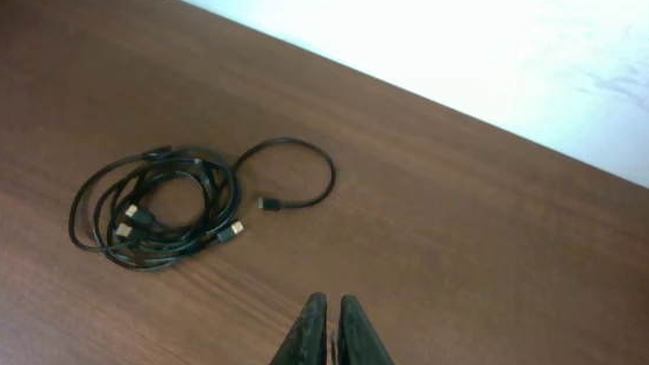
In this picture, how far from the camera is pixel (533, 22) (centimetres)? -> 45.5 centimetres
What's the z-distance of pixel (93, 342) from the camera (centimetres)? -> 39.3 centimetres
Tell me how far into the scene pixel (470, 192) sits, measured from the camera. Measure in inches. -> 20.7 inches
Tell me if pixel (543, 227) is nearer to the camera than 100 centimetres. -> Yes
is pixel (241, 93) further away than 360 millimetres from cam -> Yes
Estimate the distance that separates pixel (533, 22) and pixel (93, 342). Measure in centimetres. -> 61.7 centimetres
